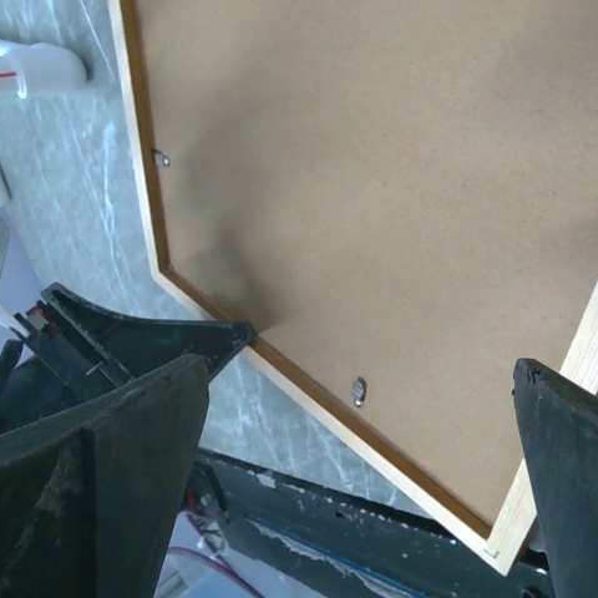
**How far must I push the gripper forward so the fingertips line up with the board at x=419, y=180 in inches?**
4 inches.

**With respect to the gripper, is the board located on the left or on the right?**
Right.

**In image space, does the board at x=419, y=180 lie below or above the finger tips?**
Above.

